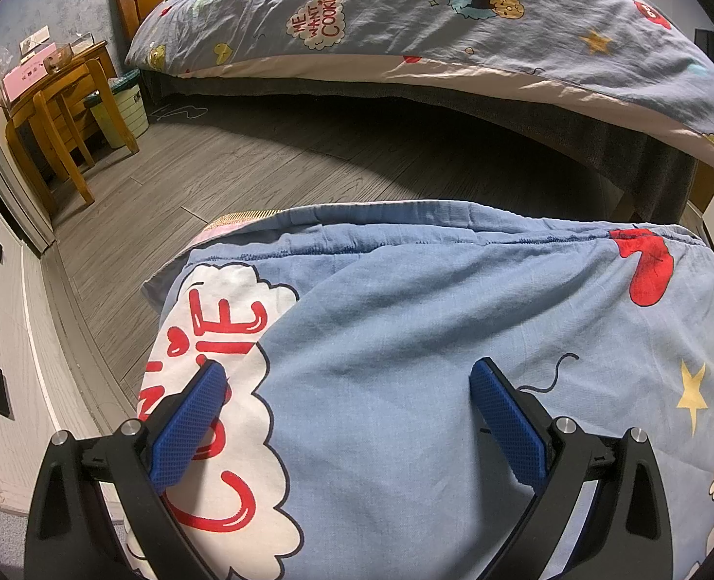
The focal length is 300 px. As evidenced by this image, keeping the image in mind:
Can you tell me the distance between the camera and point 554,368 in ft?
0.352

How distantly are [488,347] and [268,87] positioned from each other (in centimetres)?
84.2

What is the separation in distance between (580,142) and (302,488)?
55.4 centimetres

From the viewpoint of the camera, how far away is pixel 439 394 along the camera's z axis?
0.103m

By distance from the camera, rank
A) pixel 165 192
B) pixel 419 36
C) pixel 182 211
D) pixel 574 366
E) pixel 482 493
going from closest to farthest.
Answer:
pixel 482 493, pixel 574 366, pixel 419 36, pixel 182 211, pixel 165 192

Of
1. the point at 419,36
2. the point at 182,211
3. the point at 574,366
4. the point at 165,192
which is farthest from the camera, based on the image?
the point at 165,192

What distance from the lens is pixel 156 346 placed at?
114 mm

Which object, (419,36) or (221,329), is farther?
(419,36)

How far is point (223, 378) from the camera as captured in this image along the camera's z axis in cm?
10.1

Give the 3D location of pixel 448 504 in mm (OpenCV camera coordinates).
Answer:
(32, 75, 81)

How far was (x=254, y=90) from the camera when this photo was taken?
0.689 m

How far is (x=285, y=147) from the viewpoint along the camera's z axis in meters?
0.649

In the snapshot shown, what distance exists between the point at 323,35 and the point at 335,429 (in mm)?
664

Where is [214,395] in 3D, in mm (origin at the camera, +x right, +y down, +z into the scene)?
(-51, 38, 93)

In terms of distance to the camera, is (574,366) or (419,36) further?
(419,36)

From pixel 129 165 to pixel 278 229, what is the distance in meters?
0.985

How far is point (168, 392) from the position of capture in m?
0.100

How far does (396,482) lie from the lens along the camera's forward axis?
8.6 cm

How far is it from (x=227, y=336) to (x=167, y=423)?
0.051 metres

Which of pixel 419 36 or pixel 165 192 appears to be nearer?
pixel 419 36

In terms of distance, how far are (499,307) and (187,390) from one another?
12.4cm

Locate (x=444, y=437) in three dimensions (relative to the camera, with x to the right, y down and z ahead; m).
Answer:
(0.032, 0.053, 0.095)

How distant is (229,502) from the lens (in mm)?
76
